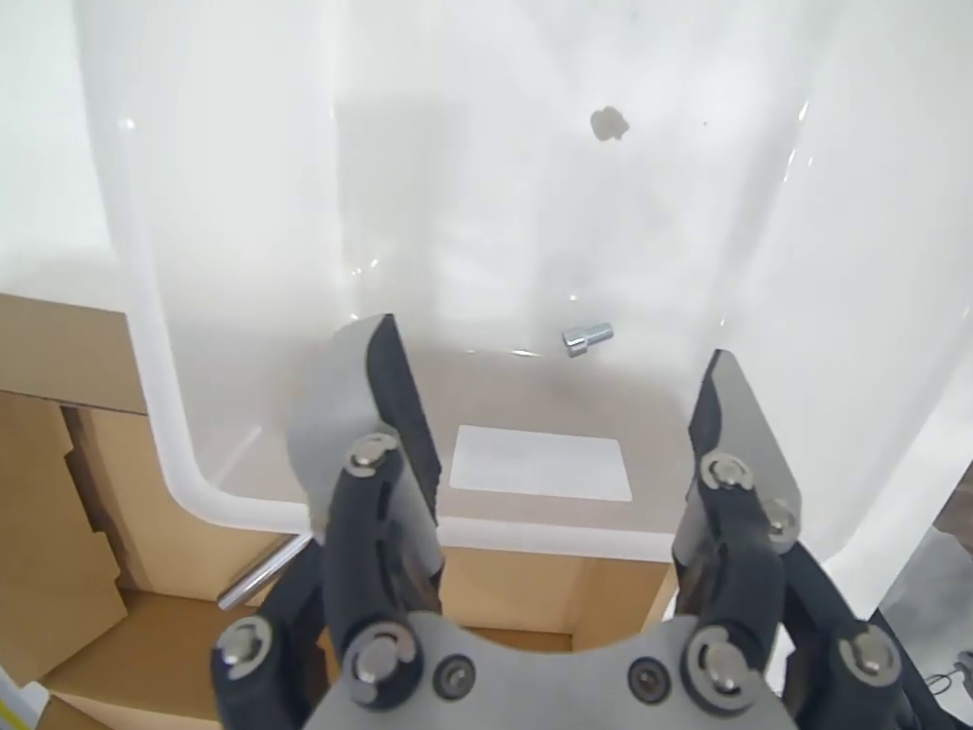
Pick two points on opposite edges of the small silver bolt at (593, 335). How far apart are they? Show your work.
Actual span ≈ 2.3 cm
Endpoints: (565, 346), (612, 328)
Apparent span = √((612 - 565)² + (346 - 328)²) = 50 px
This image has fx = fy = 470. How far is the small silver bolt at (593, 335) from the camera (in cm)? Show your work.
Distance from the camera = focal length × actual span / apparent span = 470 × 2.3 / 50 = 21.6 cm
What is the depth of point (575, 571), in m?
0.272
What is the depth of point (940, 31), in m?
0.160
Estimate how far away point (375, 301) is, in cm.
19.8
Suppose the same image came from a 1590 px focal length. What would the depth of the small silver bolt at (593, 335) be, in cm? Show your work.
Distance from the camera = focal length × actual span / apparent span = 1590 × 2.3 / 50 = 73.1 cm
